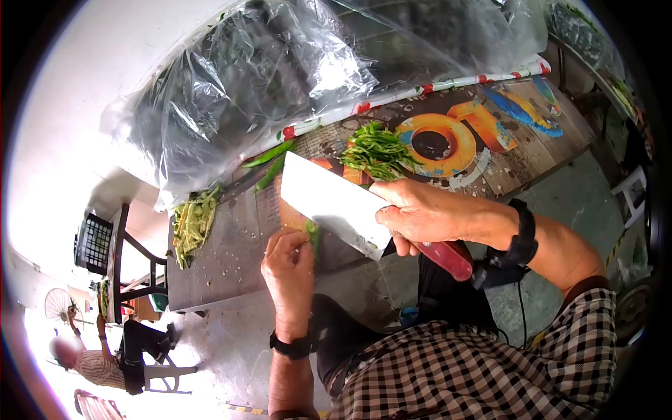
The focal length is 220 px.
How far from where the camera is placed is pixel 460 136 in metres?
0.313

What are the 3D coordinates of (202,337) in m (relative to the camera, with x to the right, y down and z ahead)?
(-0.945, 0.862, 1.142)

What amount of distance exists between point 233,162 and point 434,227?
39.2 cm

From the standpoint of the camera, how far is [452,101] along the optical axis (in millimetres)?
345

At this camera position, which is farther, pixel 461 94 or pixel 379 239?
pixel 461 94

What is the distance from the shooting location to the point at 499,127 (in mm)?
292

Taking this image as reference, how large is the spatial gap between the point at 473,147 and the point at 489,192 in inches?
3.43

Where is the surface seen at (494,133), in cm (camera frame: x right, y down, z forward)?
(29.3, -15.3, 29.2)

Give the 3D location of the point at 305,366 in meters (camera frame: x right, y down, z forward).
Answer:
(-0.043, 0.219, 0.257)

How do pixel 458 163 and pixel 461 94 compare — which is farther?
pixel 461 94

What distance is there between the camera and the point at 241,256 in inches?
14.22

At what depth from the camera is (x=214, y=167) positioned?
36.8 cm

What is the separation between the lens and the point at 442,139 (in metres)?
0.321

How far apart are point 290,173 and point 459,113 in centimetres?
33.4

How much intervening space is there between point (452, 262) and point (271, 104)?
0.441 m

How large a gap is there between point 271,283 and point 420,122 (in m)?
0.361

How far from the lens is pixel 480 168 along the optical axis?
28.1 cm

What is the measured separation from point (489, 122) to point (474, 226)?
0.946ft

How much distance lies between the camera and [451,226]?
17.0 cm

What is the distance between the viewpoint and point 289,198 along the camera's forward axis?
32.4cm

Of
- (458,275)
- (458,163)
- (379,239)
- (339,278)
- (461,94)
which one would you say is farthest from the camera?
(339,278)

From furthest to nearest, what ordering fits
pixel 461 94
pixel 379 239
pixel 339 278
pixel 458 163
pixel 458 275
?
pixel 339 278, pixel 461 94, pixel 458 163, pixel 379 239, pixel 458 275

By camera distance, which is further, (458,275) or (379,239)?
(379,239)
